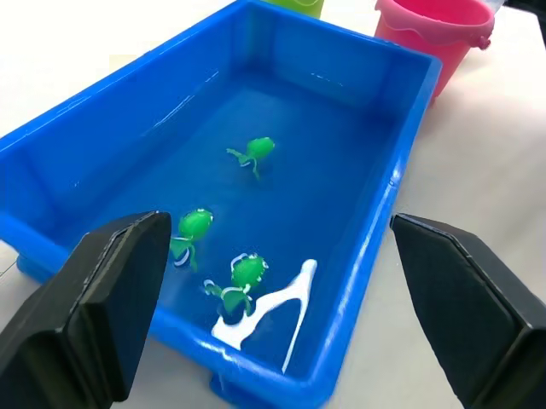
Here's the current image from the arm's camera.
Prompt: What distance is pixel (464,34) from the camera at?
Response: About 29.8 cm

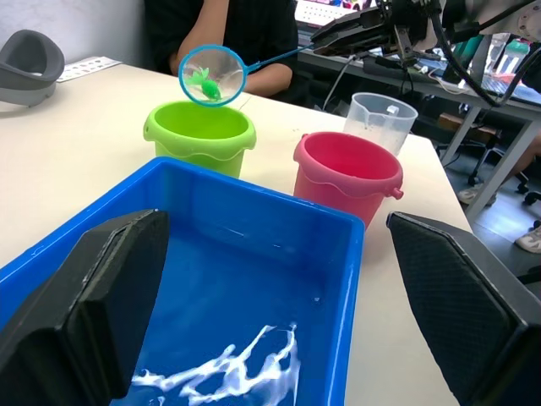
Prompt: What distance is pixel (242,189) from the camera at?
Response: About 27.4 cm

